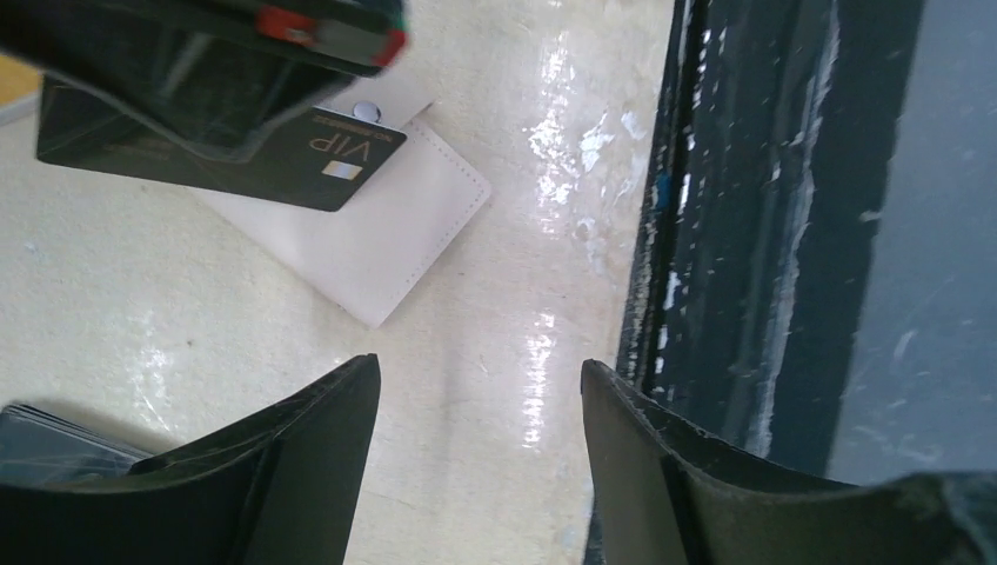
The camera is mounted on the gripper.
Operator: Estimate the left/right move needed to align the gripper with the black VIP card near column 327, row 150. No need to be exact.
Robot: It comes to 5 centimetres to the left.
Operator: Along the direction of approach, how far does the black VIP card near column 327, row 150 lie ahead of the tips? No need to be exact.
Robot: I'd say 6 centimetres.
